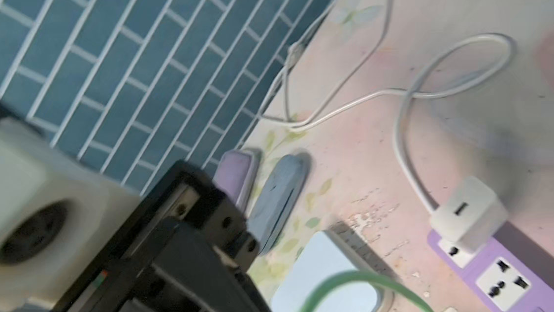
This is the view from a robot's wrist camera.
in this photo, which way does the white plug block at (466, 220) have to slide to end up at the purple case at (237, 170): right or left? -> Left.
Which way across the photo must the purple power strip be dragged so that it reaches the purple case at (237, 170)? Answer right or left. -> Left.
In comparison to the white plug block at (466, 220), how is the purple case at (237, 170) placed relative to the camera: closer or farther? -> Farther.
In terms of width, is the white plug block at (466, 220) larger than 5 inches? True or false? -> False.
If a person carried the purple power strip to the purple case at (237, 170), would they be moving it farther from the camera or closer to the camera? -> Farther.
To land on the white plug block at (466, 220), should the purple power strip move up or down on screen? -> Up.
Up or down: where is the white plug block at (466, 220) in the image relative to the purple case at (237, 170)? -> Down.
